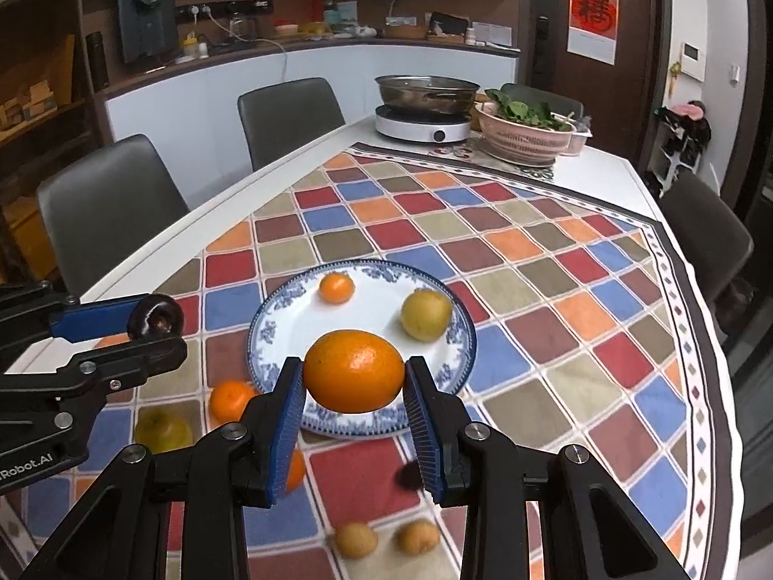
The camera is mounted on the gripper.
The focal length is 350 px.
> What does the yellow-green fruit seen at (x=425, y=308) measure across? Answer in a sentence.
Width-wise, the yellow-green fruit seen at (x=425, y=308) comes in at 4.4 cm.
> Estimate how far from the lens the blue-and-white plate is. Answer in a sentence.
Relative to the camera, the blue-and-white plate sits at a depth of 35.0 cm.
> depth from camera for the yellow-green fruit seen at (x=425, y=308)
Answer in a sentence.
The camera sees the yellow-green fruit seen at (x=425, y=308) at a depth of 30.1 cm.
> How distant is the orange seen at (x=353, y=372) from the blue-and-white plate seen at (x=294, y=316)? Answer in a sentence.
A string stretched from the blue-and-white plate seen at (x=294, y=316) to the orange seen at (x=353, y=372) would measure 25.0 cm.
> Please report the distance between the lens and the orange seen at (x=353, y=372). Answer in a sentence.
The range from the camera to the orange seen at (x=353, y=372) is 10.8 cm.
